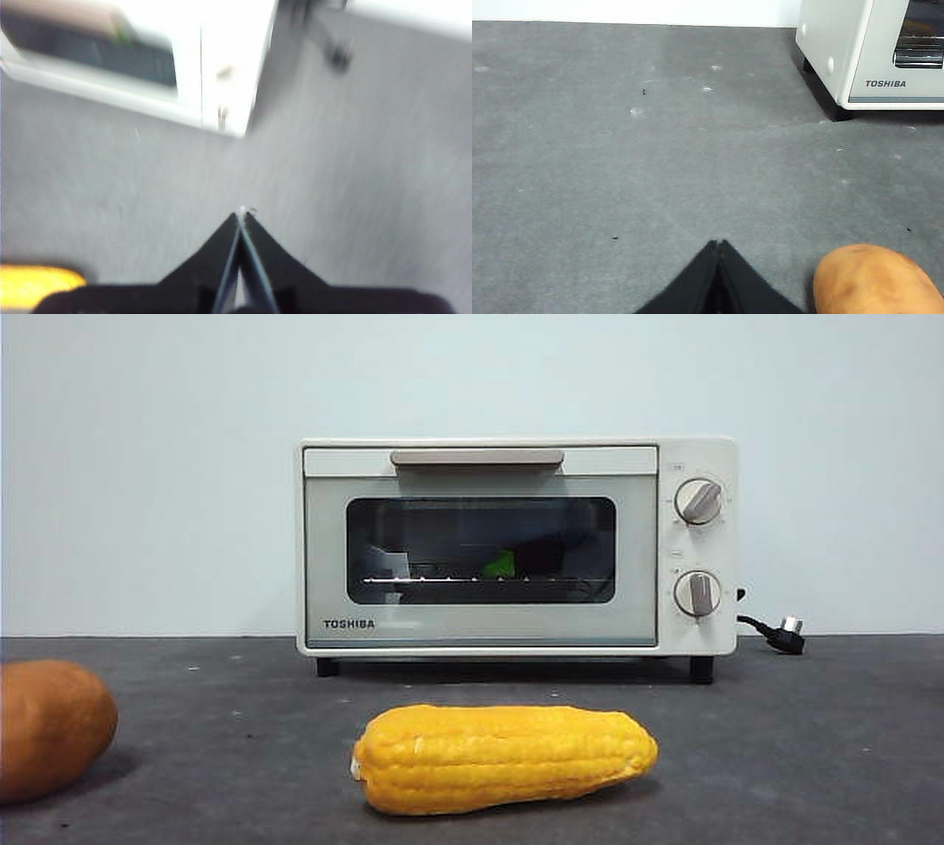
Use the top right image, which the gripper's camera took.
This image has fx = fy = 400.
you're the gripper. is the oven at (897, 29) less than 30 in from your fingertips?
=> yes
